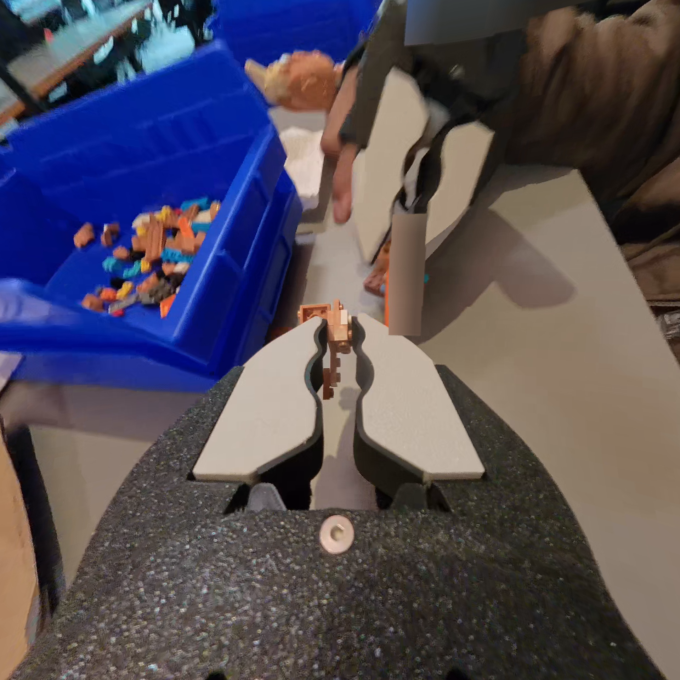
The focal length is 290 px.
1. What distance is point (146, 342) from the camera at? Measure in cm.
About 13.1 centimeters.
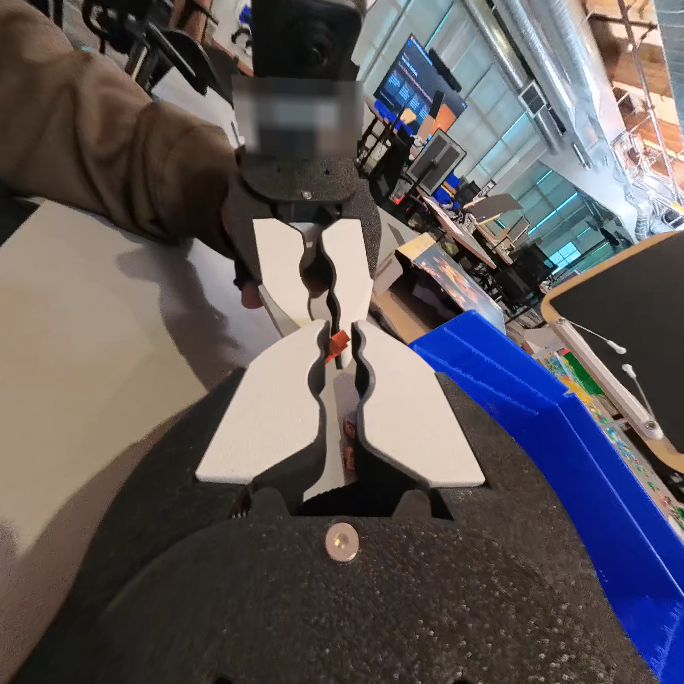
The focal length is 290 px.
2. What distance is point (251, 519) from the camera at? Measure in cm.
About 5.3 centimeters.
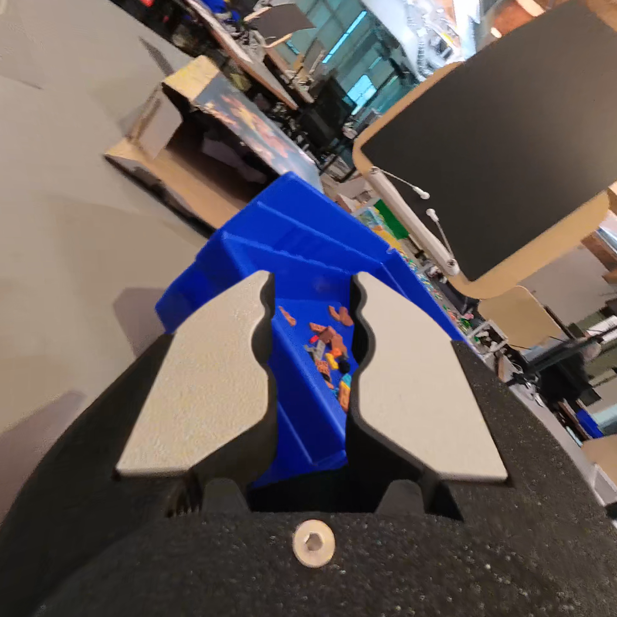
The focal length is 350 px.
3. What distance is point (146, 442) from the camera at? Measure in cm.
About 6.8 centimeters.
